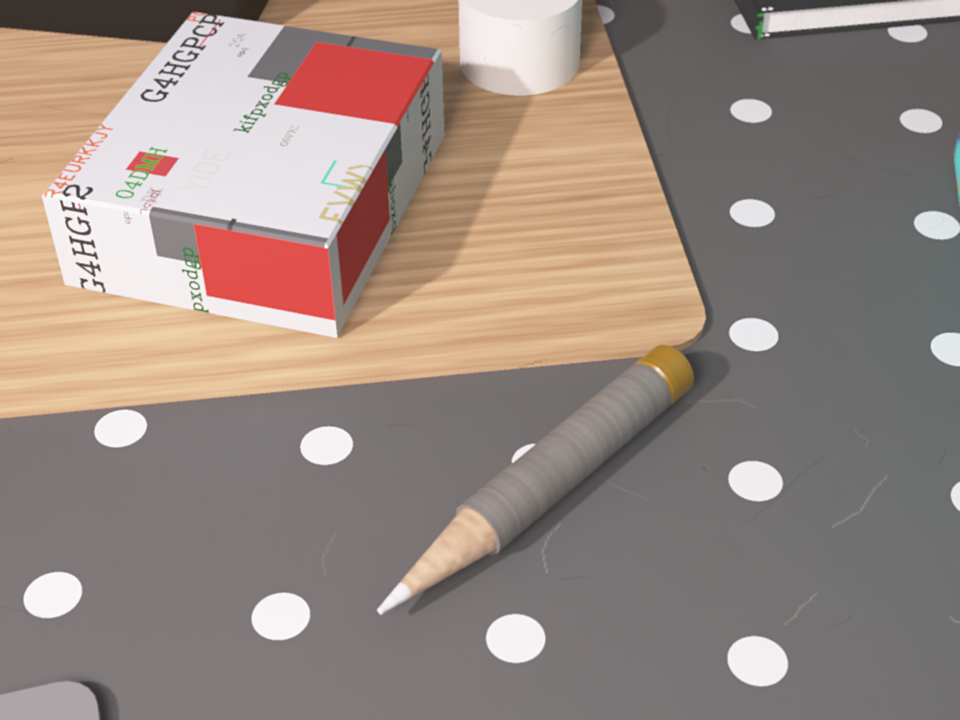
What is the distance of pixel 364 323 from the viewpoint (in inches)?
14.29

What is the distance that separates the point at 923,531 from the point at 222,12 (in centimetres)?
25.0

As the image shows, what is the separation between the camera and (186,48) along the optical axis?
39.9cm

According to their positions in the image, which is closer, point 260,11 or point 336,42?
point 336,42

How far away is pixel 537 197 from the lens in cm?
39.8

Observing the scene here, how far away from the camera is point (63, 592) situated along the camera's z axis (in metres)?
0.308

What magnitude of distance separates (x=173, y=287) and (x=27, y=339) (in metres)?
0.036

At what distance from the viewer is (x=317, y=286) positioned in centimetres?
34.9

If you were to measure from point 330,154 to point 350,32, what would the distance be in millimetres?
106

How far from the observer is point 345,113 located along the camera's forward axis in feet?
1.235

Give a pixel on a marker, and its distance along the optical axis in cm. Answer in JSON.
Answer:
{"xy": [550, 469], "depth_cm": 31.6}

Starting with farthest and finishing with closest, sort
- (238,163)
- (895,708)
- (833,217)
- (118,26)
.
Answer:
(118,26), (833,217), (238,163), (895,708)

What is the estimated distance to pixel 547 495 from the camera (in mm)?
314

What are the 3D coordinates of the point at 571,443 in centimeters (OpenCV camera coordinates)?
(1.9, 1.8, 32.0)

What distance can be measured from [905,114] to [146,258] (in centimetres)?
21.4

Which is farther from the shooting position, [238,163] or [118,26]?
[118,26]

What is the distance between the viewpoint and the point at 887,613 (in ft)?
0.992

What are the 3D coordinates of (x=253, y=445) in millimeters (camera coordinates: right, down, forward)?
(-50, 19, 337)
